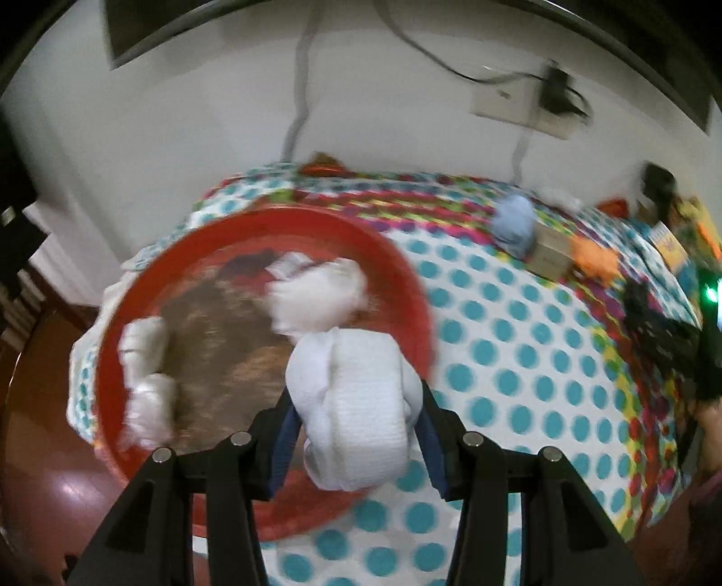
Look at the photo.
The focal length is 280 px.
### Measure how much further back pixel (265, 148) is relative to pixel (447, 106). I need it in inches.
3.4 inches

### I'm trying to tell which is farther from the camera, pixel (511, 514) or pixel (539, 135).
pixel (539, 135)

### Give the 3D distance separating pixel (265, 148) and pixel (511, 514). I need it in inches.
21.9 inches

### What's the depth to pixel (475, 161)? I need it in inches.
14.4 inches

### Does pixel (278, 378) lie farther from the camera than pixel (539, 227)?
nope

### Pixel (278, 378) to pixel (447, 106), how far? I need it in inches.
16.1 inches

